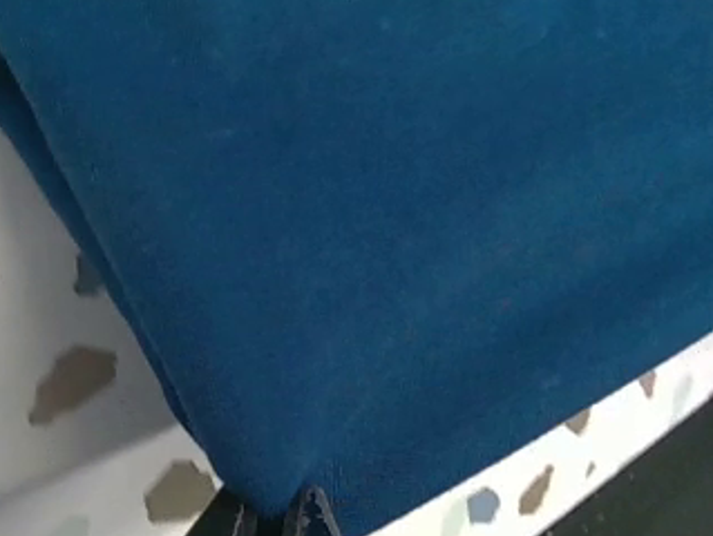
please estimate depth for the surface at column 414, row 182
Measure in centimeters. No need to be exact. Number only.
19
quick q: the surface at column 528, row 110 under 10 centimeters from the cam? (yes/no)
No
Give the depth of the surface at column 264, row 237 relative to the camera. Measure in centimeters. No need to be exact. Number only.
17
